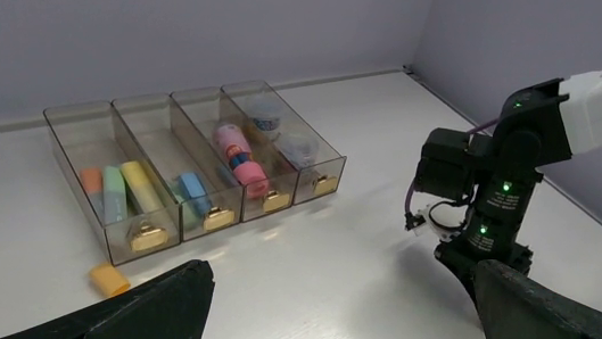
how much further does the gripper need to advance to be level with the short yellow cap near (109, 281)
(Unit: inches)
6.0
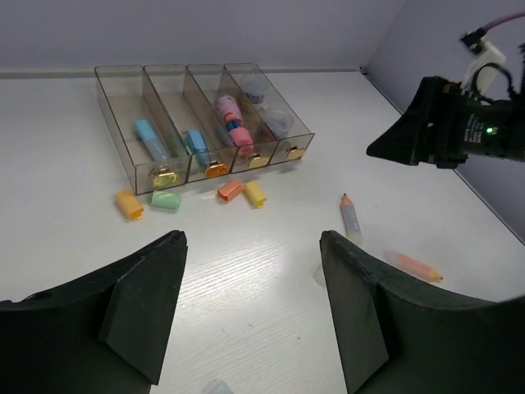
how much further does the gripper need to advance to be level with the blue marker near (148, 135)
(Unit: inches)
12.8
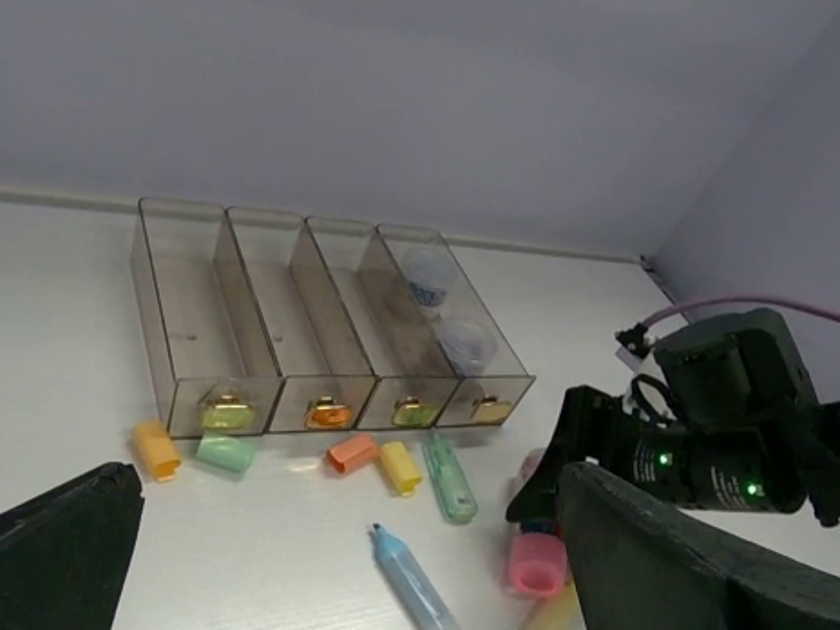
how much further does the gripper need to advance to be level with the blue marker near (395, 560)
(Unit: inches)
5.9
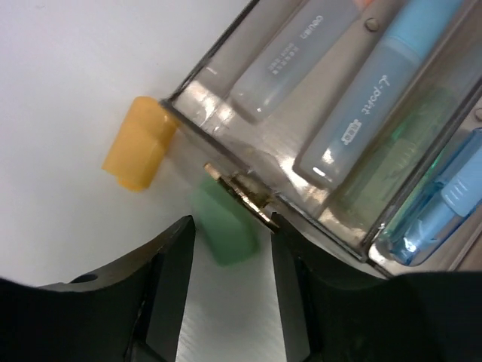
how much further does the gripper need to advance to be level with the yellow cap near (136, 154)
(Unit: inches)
0.6
